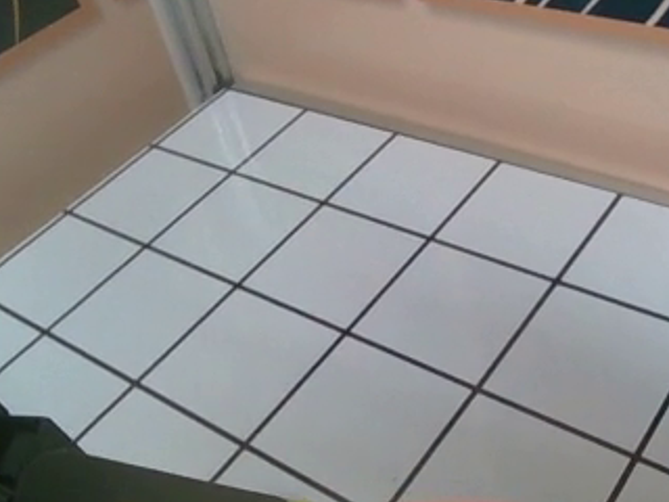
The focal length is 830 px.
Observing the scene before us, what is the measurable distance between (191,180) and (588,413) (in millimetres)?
396

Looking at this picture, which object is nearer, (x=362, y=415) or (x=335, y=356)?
(x=362, y=415)

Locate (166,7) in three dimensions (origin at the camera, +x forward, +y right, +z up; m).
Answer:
(0.804, -0.156, 0.227)

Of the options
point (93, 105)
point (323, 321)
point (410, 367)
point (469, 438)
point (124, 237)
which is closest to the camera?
point (469, 438)

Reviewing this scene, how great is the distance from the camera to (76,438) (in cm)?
52.0

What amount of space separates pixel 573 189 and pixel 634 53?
0.339 feet

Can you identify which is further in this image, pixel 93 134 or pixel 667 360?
pixel 93 134

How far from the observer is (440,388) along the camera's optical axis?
486 millimetres

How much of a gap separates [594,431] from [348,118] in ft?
1.275

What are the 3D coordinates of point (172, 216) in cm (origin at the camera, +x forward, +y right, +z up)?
(67.5, -12.8, 2.7)

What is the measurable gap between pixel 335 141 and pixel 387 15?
0.360 ft

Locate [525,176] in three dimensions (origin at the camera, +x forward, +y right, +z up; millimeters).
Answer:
(618, 145, 56)

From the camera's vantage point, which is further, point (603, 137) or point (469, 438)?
point (603, 137)

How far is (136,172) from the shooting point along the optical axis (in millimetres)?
737

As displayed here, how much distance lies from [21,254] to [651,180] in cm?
49.4

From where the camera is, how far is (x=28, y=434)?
0.492 feet

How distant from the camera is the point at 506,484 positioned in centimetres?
42.9

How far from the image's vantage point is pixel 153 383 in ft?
1.778

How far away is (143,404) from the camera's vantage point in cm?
52.9

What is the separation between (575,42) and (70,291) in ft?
1.342

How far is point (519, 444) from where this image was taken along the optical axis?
445 millimetres

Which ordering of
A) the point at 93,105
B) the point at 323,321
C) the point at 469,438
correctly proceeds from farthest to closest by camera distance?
the point at 93,105 > the point at 323,321 > the point at 469,438

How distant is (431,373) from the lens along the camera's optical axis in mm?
496
